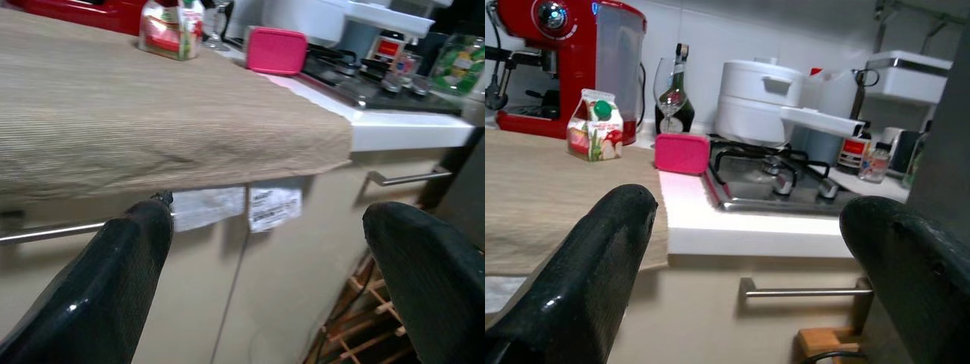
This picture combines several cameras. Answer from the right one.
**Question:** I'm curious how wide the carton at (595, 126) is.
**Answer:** 9.0cm.

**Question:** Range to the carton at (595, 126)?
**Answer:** 51.6cm.

